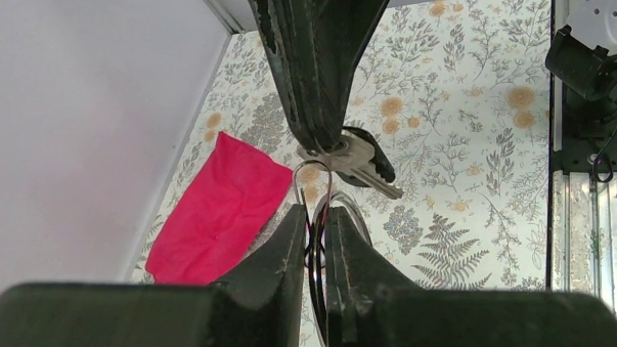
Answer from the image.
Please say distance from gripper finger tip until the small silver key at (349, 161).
3.1 cm

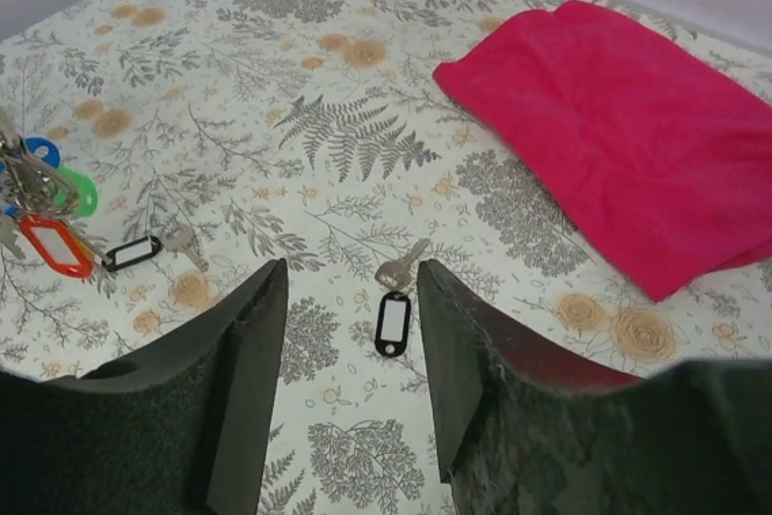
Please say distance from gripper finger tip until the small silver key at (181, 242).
31.2 cm

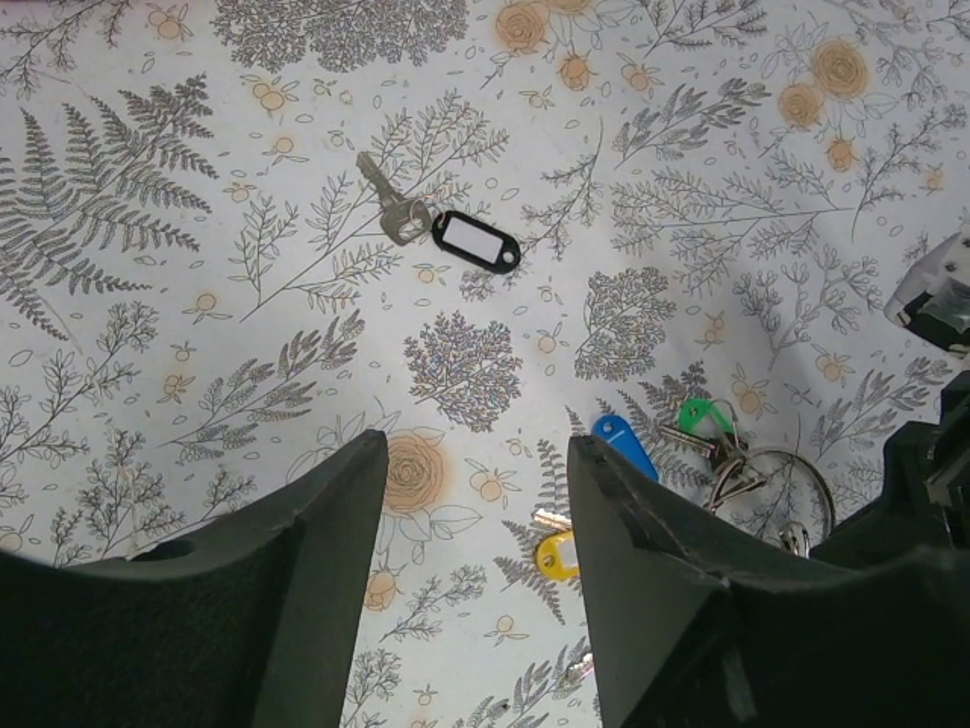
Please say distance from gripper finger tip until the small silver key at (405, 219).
18.6 cm

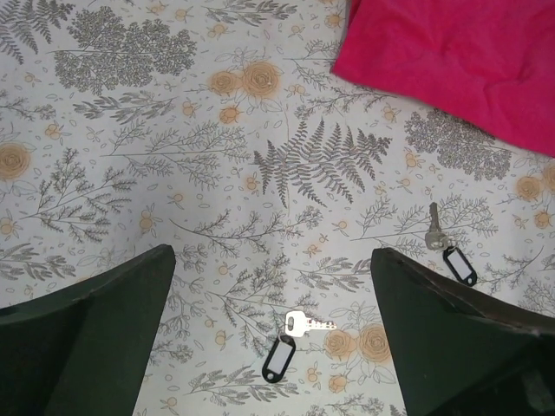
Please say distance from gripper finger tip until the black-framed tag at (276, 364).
22.8 cm

